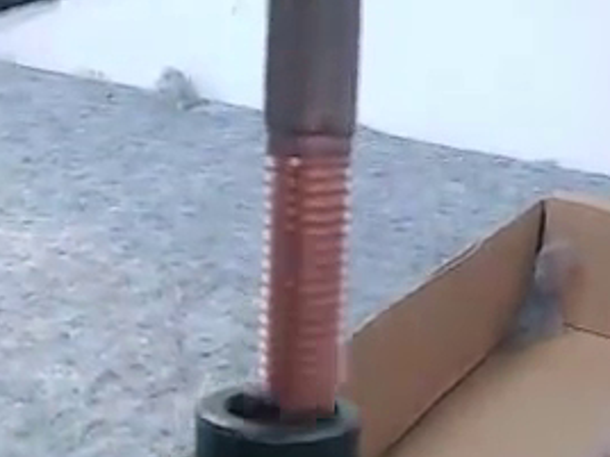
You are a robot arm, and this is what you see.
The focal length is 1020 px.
- distance from camera to the surface at (324, 69): 10.5cm
- sensor-to-surface at (3, 424) distance: 27.2cm
- depth difference (the surface at (7, 87) farther than the surface at (262, 194)): 14.5cm
- estimated depth of the surface at (579, 69): 42.8cm
- the surface at (262, 194)–the surface at (579, 69) distance: 14.2cm
- depth of the surface at (522, 44): 43.8cm
- the surface at (178, 148) camera depth: 47.2cm
